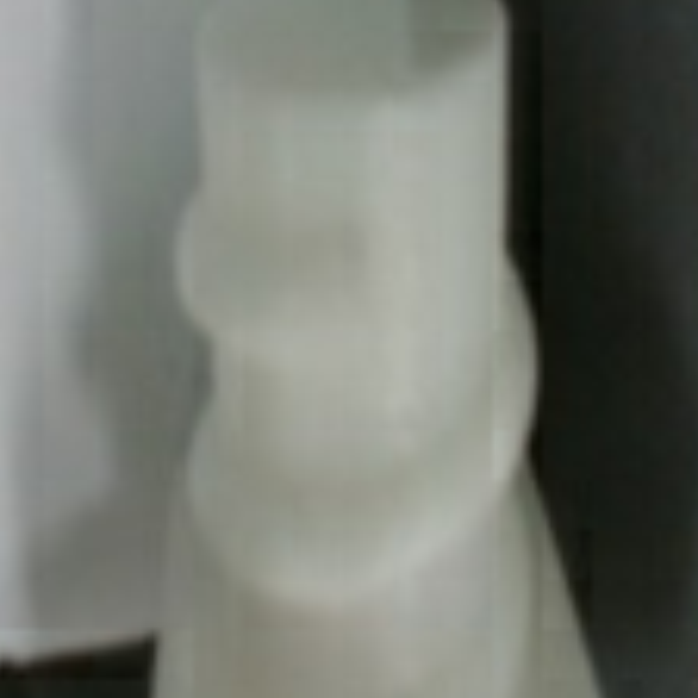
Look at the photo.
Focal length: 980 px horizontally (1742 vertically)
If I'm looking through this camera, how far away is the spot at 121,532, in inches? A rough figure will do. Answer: 3
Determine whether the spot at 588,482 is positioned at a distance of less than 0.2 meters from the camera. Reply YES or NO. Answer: YES
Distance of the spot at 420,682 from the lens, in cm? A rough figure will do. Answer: 6
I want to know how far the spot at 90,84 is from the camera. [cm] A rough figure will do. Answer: 8
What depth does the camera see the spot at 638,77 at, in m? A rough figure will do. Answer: 0.08
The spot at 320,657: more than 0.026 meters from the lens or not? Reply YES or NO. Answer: YES
